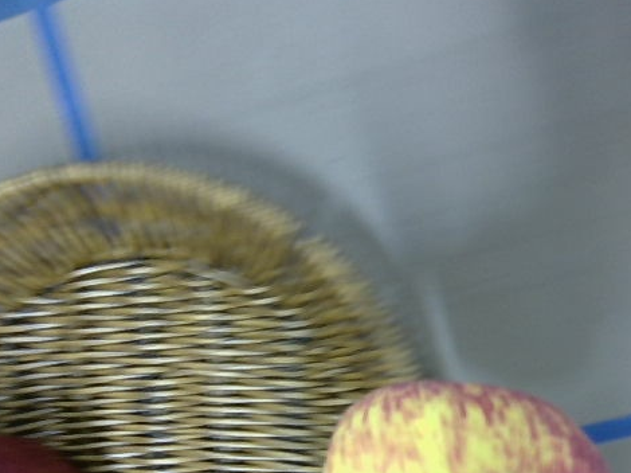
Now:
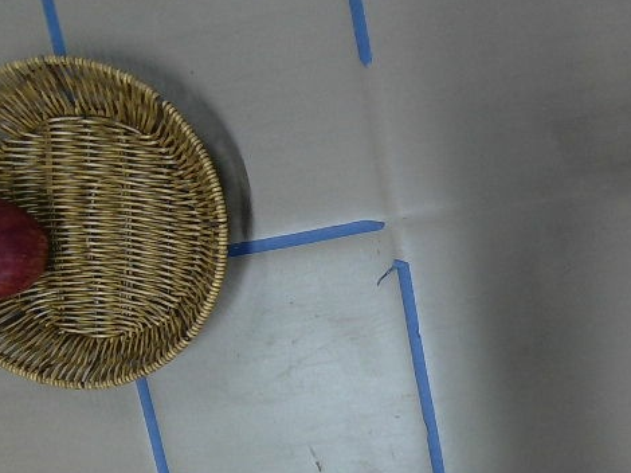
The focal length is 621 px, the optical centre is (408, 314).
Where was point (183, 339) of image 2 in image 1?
out of view
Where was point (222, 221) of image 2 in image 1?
hidden
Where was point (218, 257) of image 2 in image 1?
out of view
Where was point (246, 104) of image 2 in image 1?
[435, 216]
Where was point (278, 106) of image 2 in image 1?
[498, 217]
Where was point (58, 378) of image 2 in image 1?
out of view
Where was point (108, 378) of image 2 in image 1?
out of view
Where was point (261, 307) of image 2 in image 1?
out of view
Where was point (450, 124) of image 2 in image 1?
out of view
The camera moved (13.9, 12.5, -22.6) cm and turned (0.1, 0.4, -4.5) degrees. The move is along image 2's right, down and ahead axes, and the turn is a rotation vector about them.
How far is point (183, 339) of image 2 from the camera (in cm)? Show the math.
Match in image 1: out of view, so can't triangulate
Estimated depth ≈ 48.0 cm
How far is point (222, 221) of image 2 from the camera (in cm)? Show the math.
Match in image 1: hidden, so can't triangulate
Estimated depth ≈ 46.2 cm
